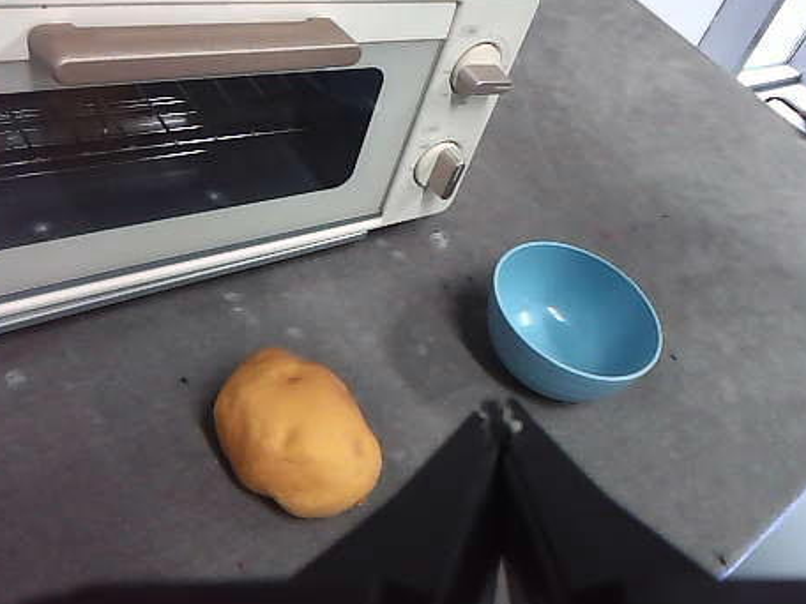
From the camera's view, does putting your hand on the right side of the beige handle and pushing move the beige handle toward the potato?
No.
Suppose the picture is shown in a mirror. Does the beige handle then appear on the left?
No.
